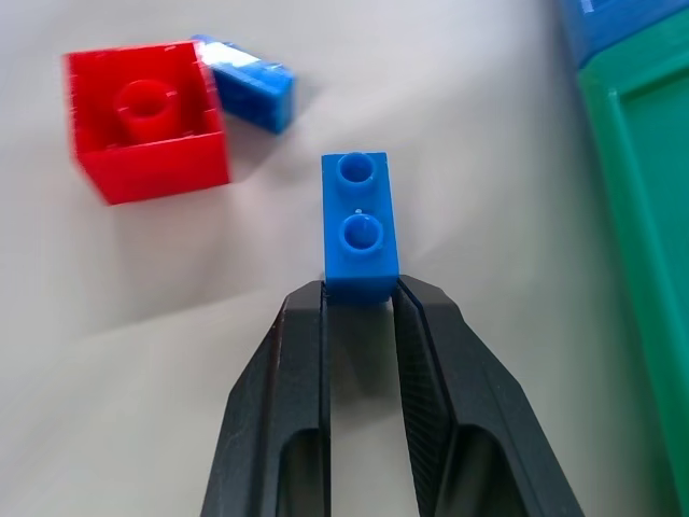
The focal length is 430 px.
1. To list the green block located at [635, 85] after the small blue block located at [362, 266] when naming things across the image from one edge to the other, which edge, right or left, do you begin at?
Left.
2. In image terms, which way, left or right, should the gripper shift to go from the green block located at [635, 85] over to the small blue block located at [362, 266]?
Left.
